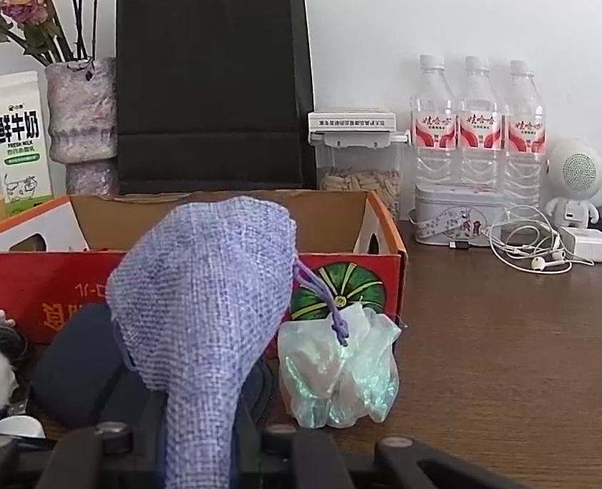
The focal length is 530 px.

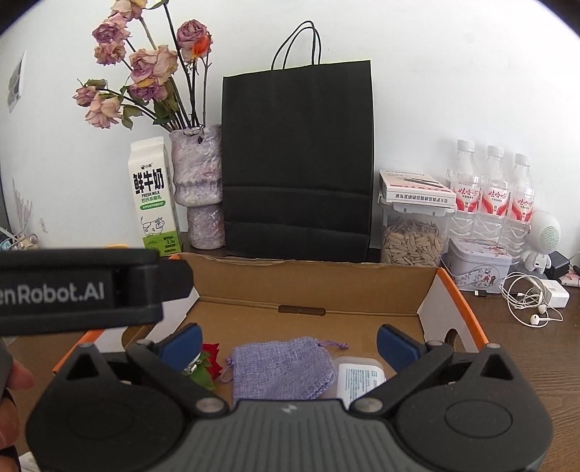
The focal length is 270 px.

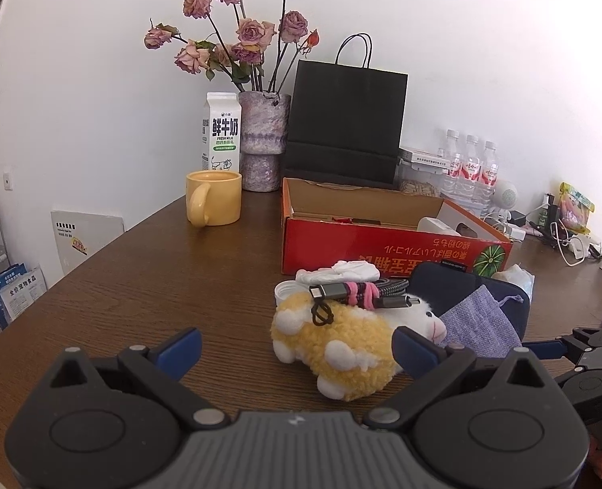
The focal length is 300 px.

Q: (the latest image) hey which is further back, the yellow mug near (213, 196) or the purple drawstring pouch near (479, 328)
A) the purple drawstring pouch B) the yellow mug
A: B
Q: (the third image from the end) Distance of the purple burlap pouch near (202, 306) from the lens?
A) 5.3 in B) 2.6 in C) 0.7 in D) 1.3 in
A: A
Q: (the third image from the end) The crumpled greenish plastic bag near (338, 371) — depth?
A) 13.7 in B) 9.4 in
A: B
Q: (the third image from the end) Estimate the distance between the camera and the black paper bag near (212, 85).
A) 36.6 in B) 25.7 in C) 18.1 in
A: B
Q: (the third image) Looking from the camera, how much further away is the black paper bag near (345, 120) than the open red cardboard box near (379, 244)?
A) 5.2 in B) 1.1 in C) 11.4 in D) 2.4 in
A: C
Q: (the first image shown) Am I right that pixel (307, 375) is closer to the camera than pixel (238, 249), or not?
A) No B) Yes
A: A
